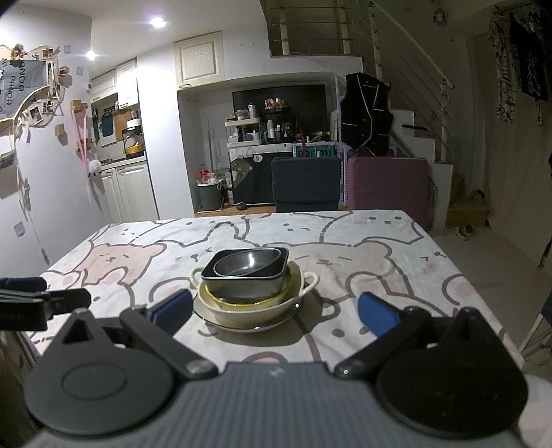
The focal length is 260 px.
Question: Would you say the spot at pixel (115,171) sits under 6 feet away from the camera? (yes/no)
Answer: No

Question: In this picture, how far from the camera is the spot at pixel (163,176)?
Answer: Approximately 7.9 feet

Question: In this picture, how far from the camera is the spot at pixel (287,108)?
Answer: Approximately 7.2 feet

